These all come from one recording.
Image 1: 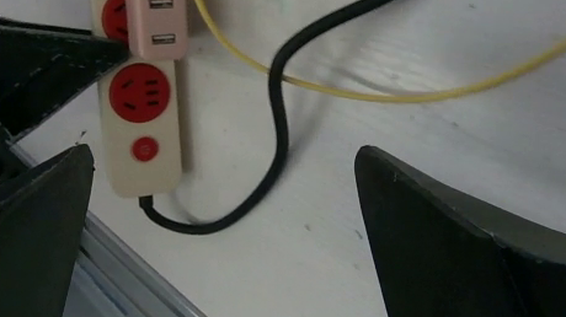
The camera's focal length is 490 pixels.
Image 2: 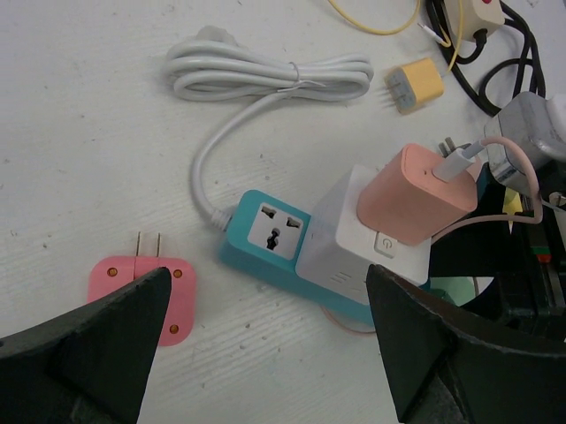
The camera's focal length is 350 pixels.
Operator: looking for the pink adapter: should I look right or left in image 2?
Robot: Right
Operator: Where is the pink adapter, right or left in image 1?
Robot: Left
